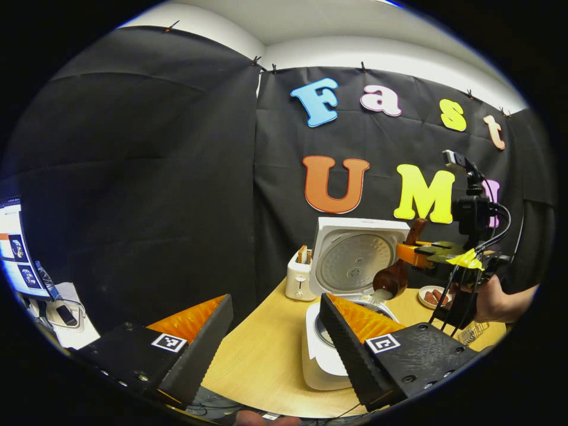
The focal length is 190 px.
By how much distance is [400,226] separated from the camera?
0.356 m

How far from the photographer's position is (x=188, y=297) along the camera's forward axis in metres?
0.692

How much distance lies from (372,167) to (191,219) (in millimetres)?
845

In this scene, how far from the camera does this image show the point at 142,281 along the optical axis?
0.531 m

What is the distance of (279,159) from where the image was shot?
3.018 feet

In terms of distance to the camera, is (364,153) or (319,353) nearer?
(319,353)

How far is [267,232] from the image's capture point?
38.84 inches

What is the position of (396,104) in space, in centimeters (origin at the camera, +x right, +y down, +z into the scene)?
(58.8, -65.0, 69.9)

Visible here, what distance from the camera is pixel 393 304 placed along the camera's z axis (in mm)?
553

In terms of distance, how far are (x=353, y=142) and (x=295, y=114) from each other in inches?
14.22

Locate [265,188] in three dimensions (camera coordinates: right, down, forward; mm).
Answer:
(-91, -140, 938)

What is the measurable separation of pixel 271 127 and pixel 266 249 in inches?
29.40

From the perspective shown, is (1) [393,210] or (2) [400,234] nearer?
(2) [400,234]

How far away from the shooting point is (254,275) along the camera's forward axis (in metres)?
1.013

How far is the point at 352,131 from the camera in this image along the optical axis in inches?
32.36

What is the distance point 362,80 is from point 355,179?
68.6 cm

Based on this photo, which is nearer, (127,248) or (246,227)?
(127,248)
